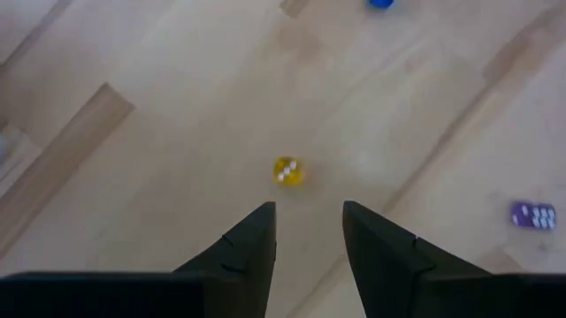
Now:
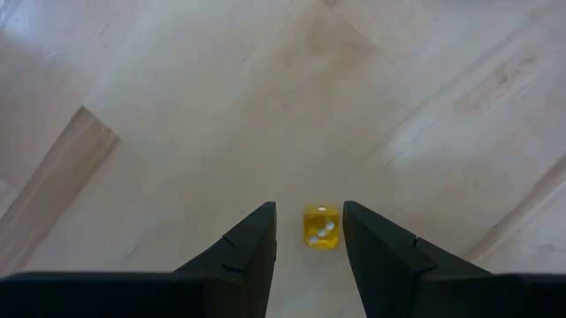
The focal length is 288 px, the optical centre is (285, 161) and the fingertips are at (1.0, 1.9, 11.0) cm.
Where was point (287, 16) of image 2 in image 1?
[263, 22]
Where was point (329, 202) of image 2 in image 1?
[294, 154]
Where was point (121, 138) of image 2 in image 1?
[135, 106]
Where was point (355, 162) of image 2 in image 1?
[312, 126]
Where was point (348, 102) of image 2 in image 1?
[306, 85]
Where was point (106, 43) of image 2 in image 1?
[129, 36]
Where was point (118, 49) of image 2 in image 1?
[139, 41]
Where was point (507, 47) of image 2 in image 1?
[408, 49]
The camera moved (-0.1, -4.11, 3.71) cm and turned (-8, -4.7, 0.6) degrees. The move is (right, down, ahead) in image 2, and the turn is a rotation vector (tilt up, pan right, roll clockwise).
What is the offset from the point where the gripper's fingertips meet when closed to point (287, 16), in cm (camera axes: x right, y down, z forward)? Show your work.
Match in image 1: (263, 22)
Lens distortion: small
Corrected for the turn = (263, 22) rotated by (8, 4.7, -0.6) degrees = (284, -31)
Shift in y = -31 - 16 = -47 px
Pixels from centre = -31 - 161 = -192 px
Depth = (focal length * move down - pixels from centre * move ahead) / shift = (288 * (-4.11) - (-192) * 3.71) / (-47) = (-1183.68 - (-712.32)) / (-47) = -471.36 / (-47) = 10.0 cm
Right of the camera = (x - centre x) * depth / focal length = (287 - 285) * 10.0 / 288 = 0.1 cm
Down from the camera = (y - centre y) * depth / focal length = (16 - 161) * 10.0 / 288 = -5.0 cm
From the fingertips = (right, down, depth) - fingertips = (0.1, -5.0, 10.0) - (1.0, 1.9, 11.0) = (-0.9, -6.9, -1.0) cm
If I closed now, would that point be between the fingertips? no
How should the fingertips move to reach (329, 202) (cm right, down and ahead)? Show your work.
Match in image 1: (294, 154)
Lens distortion: small
Corrected for the turn = (294, 154) rotated by (8, 4.7, -0.6) degrees = (318, 113)
Shift in y = 113 - 202 = -89 px
Pixels from centre = 113 - 161 = -48 px
Depth = (focal length * move down - pixels from centre * move ahead) / shift = (288 * (-4.11) - (-48) * 3.71) / (-89) = (-1183.68 - (-178.08)) / (-89) = -1005.6 / (-89) = 11.3 cm
Right of the camera = (x - centre x) * depth / focal length = (329 - 285) * 11.3 / 288 = 1.7 cm
Down from the camera = (y - centre y) * depth / focal length = (202 - 161) * 11.3 / 288 = 1.6 cm
From the fingertips = (right, down, depth) - fingertips = (1.7, 1.6, 11.3) - (1.0, 1.9, 11.0) = (0.7, -0.3, 0.3) cm
If I closed now, would that point be between the fingertips? yes
